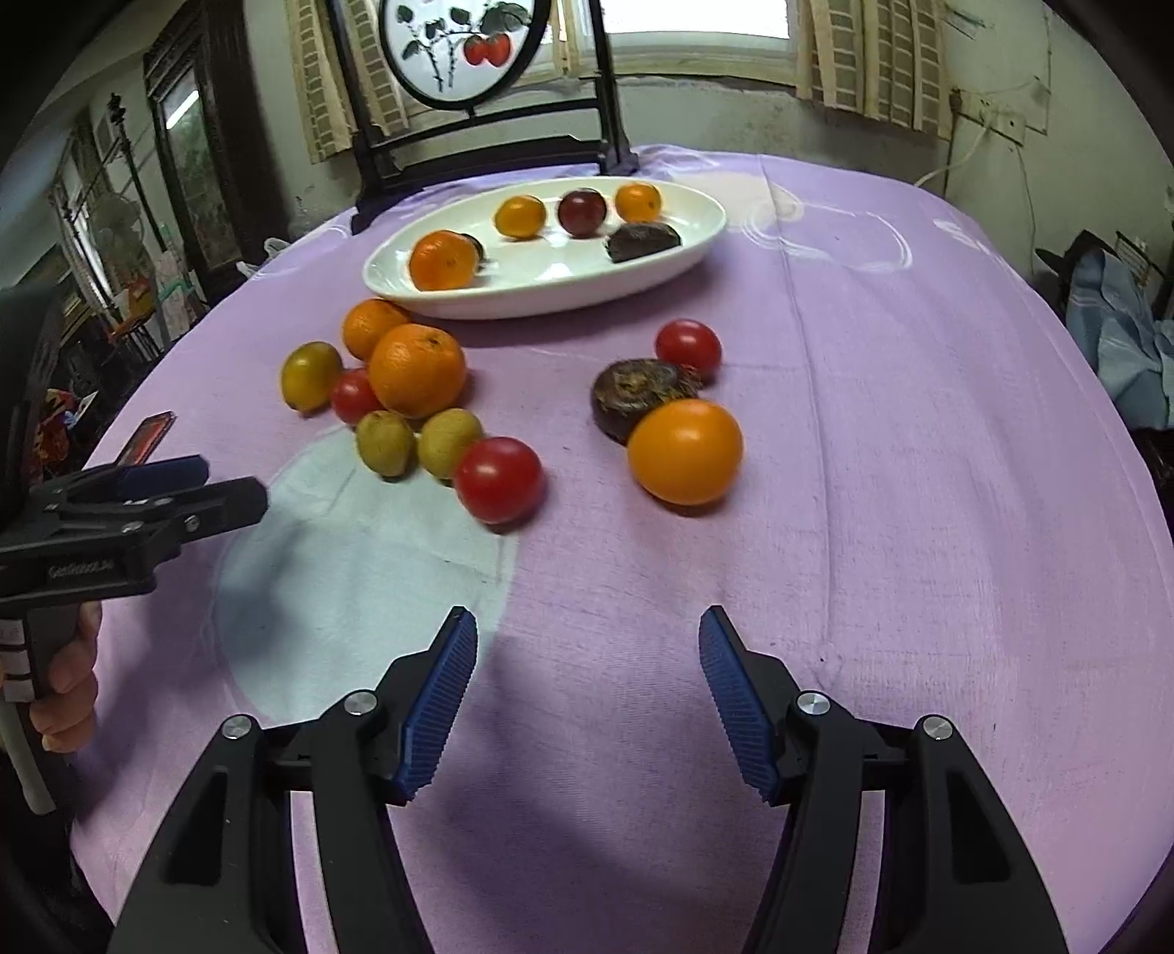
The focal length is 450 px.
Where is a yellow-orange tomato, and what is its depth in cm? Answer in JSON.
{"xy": [687, 448], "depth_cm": 13.6}
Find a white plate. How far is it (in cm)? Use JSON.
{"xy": [572, 282], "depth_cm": 19.2}
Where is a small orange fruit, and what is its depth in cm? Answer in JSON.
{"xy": [442, 263], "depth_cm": 23.0}
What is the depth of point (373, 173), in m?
0.450
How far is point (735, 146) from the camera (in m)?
0.772
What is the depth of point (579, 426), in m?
0.183
